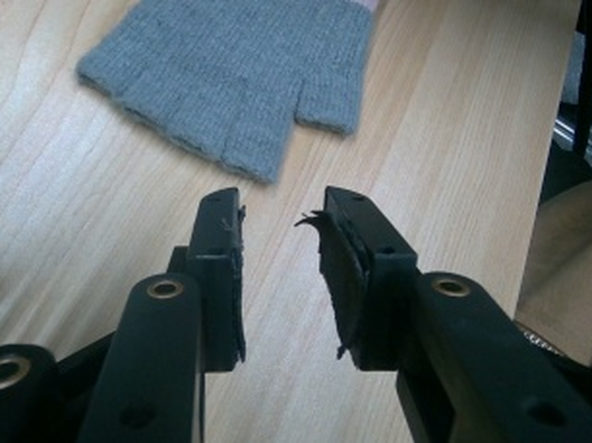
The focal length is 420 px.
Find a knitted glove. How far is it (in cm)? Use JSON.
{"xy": [217, 68], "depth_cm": 18.8}
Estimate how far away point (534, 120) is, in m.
0.23
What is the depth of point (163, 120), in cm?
17.1
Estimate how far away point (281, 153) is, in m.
0.18
